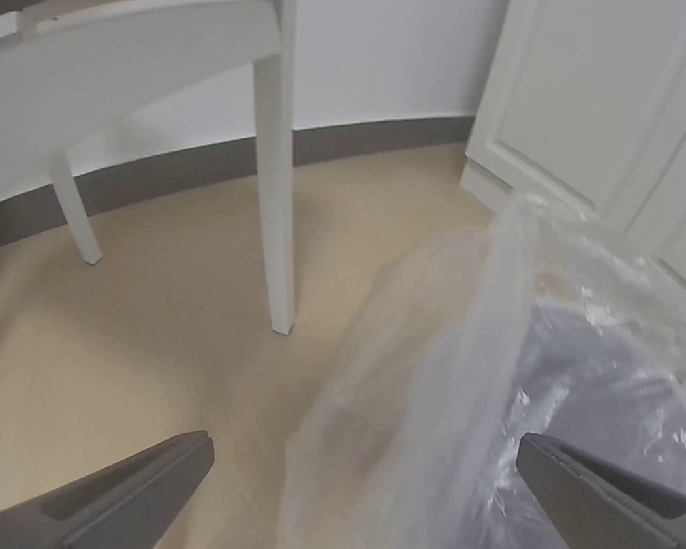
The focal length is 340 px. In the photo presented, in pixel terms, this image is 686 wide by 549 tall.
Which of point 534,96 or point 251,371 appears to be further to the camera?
point 534,96

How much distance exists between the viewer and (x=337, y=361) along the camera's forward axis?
0.44 metres

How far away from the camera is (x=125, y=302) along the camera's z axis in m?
0.47

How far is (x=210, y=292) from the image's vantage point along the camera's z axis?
0.50m

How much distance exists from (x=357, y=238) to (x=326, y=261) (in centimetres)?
8.6

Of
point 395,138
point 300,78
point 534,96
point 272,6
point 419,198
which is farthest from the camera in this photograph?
point 395,138

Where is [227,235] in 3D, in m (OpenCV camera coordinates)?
(-0.208, -0.070, 0.592)

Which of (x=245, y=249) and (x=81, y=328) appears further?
(x=245, y=249)

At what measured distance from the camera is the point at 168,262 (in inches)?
20.98

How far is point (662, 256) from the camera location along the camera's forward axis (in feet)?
1.37

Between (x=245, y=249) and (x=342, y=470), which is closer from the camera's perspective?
(x=342, y=470)

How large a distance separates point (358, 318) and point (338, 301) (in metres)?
0.04

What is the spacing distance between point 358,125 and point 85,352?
0.73m

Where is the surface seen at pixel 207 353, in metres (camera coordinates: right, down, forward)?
(-0.180, 0.105, 0.429)

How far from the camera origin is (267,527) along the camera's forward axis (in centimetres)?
29.4

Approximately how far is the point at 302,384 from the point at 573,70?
0.67 metres

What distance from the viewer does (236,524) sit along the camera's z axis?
291 millimetres

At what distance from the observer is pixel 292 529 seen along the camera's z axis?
0.970 ft

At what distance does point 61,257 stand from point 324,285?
0.48 m

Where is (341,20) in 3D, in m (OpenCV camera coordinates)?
(-0.010, -0.513, 0.585)

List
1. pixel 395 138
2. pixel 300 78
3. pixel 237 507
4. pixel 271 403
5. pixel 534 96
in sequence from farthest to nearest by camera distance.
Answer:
pixel 395 138
pixel 300 78
pixel 534 96
pixel 271 403
pixel 237 507

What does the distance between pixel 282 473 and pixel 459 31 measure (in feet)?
3.23

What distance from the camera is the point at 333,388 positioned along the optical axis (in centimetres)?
41.4
